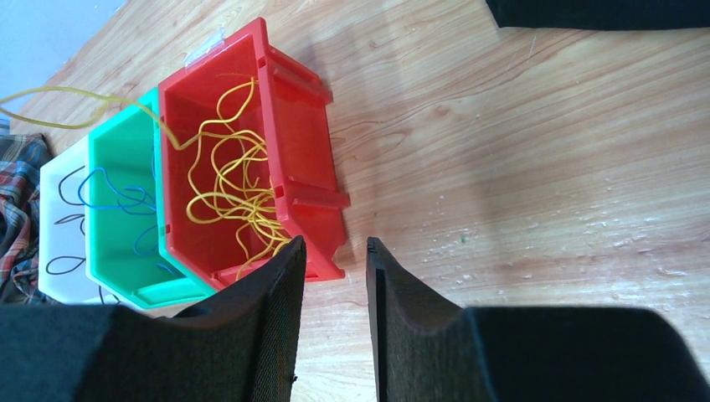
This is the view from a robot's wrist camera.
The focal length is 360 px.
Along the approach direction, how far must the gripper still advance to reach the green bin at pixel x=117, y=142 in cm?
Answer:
roughly 19.2cm
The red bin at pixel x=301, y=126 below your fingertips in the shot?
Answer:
no
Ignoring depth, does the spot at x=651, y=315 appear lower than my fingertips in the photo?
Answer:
yes
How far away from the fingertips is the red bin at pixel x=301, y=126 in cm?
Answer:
roughly 13.6cm
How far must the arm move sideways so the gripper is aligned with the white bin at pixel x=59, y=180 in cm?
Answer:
33.5cm to the left
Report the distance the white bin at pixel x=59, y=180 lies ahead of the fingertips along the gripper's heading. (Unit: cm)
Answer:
roughly 20.1cm
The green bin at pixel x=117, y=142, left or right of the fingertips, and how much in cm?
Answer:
22.9cm to the left
